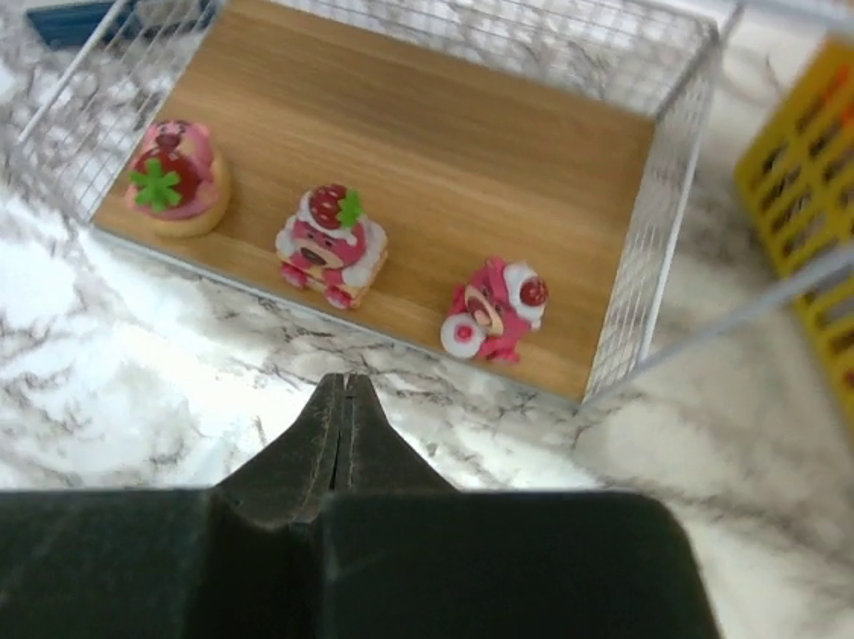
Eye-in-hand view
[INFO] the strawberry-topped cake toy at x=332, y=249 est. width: 0.050 m.
